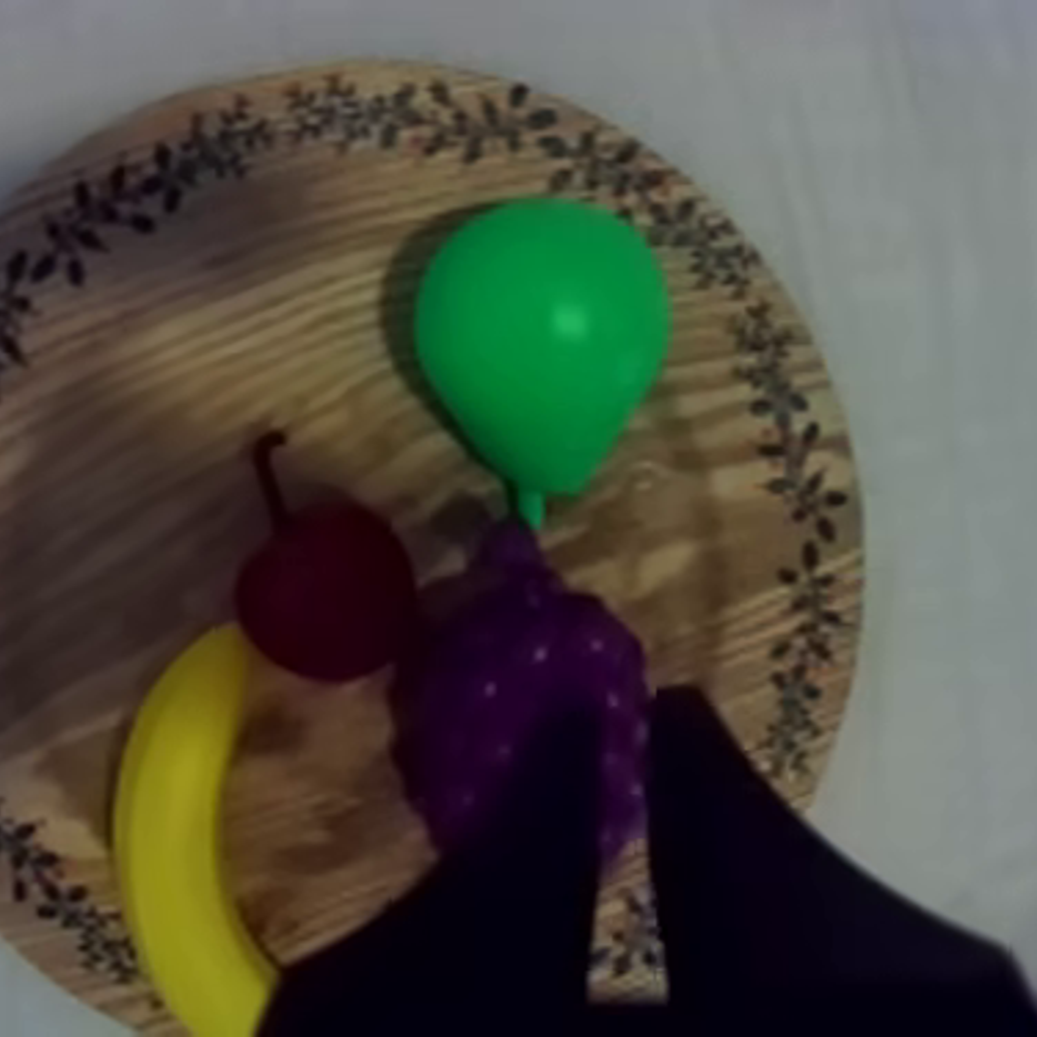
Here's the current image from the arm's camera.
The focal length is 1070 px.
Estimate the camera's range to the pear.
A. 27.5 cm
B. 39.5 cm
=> A
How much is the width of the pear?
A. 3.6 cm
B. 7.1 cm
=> B
